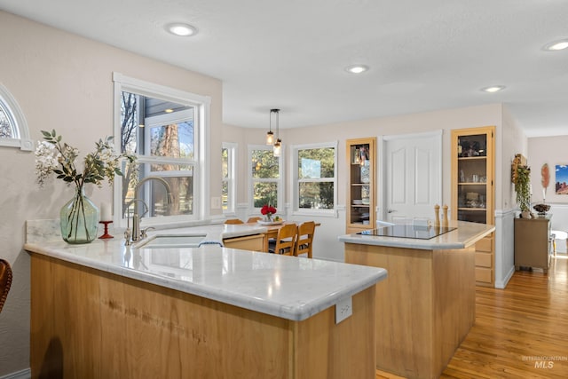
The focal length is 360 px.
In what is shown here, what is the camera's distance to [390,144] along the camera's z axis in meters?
5.66

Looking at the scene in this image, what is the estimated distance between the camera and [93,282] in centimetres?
183

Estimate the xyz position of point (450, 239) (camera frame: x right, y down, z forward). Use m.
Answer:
(1.14, 0.34, 2.47)

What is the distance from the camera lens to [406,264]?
8.06 feet

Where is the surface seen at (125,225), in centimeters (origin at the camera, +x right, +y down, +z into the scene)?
(-125, 29, 286)

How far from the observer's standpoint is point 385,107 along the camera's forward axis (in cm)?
499

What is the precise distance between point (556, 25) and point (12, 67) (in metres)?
3.58

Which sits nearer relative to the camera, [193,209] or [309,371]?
[309,371]

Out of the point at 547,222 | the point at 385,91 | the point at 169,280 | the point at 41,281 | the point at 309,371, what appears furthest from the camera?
the point at 547,222

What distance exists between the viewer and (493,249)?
4.72 m

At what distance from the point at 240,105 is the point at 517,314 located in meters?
3.96

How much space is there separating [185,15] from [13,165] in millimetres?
1443

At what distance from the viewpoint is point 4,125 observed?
2.29 meters

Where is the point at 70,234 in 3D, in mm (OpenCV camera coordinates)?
(-1348, 286, 2289)

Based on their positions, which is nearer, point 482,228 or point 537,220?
point 482,228

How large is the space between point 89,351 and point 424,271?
6.60 ft

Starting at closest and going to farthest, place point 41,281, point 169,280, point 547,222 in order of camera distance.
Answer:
1. point 169,280
2. point 41,281
3. point 547,222

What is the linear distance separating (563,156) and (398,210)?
4637 millimetres

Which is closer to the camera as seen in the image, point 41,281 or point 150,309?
point 150,309

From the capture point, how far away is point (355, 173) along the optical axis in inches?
236

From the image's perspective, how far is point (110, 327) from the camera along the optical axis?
1.73m

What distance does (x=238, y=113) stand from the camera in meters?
5.30

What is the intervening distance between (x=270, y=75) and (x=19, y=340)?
2.90m
